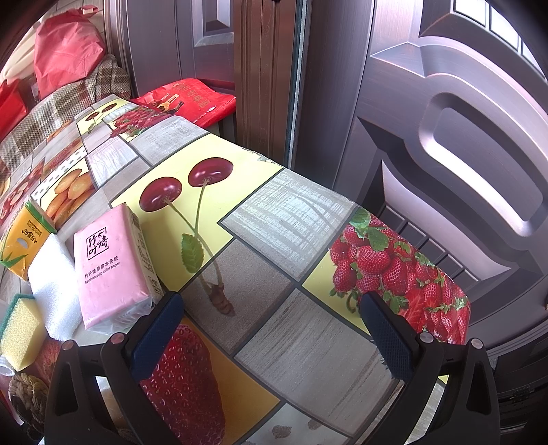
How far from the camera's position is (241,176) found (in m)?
0.163

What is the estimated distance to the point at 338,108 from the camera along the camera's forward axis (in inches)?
12.67

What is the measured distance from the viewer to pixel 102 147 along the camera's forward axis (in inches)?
8.26

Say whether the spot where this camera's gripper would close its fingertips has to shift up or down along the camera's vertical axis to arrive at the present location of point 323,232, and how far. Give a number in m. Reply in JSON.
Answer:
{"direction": "up", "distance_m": 0.036}

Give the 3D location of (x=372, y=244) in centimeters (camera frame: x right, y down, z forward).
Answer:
(6.7, 0.8, 12.9)

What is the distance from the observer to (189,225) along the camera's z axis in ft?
0.455

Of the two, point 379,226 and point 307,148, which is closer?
point 379,226

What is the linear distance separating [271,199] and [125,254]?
0.103m

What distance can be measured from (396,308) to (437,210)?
0.311 m

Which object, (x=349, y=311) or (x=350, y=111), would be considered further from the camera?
(x=350, y=111)

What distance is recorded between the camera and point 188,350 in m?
0.093

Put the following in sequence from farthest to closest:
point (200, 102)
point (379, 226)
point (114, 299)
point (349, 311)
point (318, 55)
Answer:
point (200, 102), point (318, 55), point (379, 226), point (349, 311), point (114, 299)

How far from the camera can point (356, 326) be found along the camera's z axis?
0.102m

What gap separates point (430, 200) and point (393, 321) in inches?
13.42

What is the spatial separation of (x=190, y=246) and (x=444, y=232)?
0.425 m

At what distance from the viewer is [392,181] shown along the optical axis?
343 mm

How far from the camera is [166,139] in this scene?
201 millimetres

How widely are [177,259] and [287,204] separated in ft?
0.273

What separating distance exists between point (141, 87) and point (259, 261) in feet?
2.509

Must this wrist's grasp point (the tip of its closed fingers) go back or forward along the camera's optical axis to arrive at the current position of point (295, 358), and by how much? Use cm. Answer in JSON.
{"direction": "back", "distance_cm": 3.5}

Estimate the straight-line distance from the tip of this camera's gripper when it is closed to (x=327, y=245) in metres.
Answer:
0.044

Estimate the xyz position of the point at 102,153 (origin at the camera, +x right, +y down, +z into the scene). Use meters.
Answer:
(-0.226, -0.106, 0.201)

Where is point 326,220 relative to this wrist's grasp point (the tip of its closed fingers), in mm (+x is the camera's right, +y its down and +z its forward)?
(36, -45, 11)

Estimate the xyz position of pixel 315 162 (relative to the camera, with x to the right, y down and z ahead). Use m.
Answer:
(0.096, -0.154, 0.442)

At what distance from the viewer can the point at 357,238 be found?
0.433ft

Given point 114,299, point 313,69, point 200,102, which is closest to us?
point 114,299

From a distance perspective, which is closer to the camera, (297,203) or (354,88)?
(297,203)
